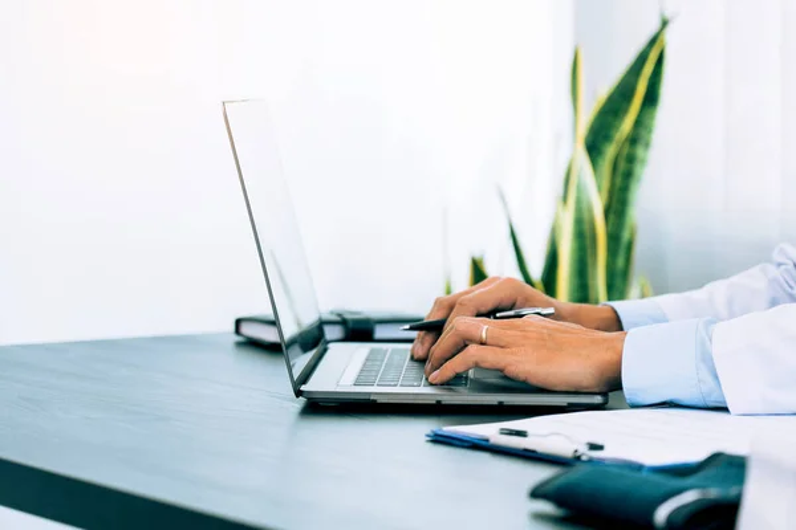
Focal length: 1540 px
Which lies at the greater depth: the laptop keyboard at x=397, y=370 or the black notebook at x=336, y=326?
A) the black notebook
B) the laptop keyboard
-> A
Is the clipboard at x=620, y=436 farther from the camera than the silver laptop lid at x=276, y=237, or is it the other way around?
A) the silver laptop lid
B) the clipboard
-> A
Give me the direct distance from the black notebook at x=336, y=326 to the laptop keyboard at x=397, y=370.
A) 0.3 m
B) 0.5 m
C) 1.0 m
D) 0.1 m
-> A
